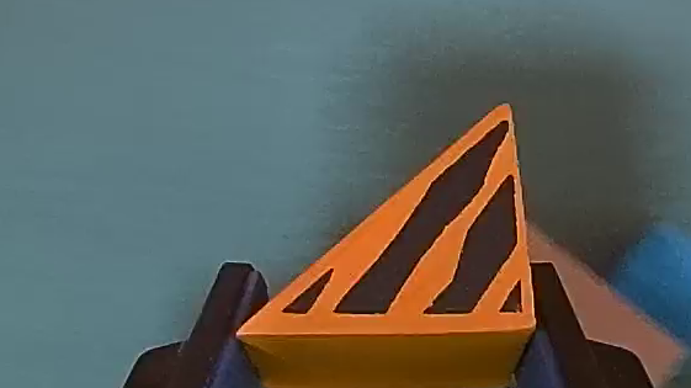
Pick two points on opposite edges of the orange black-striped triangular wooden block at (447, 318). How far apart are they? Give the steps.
Physical size: about 3.2 cm
Endpoints: (364, 221), (505, 387)
Size in pixels = sqrt((505 - 364)^2 + (387 - 221)^2) = 218 px
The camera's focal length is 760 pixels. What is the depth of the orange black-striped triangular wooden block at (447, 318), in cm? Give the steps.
Depth = focal length * physical size / size in pixels = 760 * 3.2 / 218 = 11.2 cm
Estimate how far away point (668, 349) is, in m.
0.15
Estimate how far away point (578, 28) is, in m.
0.25
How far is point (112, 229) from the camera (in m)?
0.18
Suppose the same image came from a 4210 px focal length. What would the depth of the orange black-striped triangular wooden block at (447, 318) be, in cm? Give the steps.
Depth = focal length * physical size / size in pixels = 4210 * 3.2 / 218 = 61.8 cm
